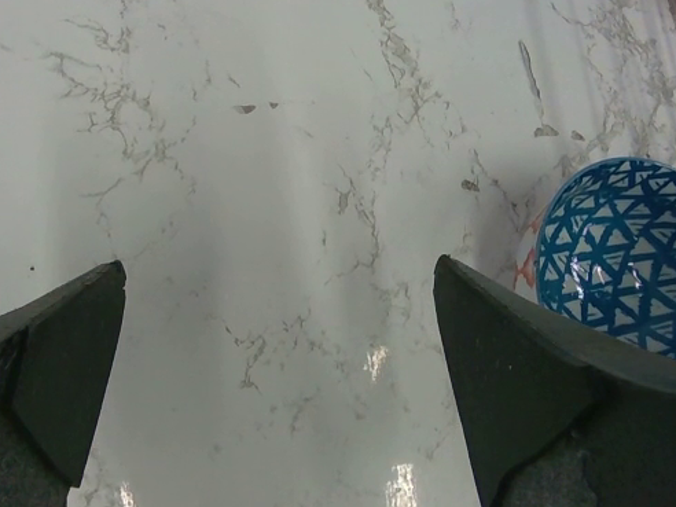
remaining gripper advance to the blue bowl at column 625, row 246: 8.1 centimetres
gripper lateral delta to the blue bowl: right by 18.1 centimetres
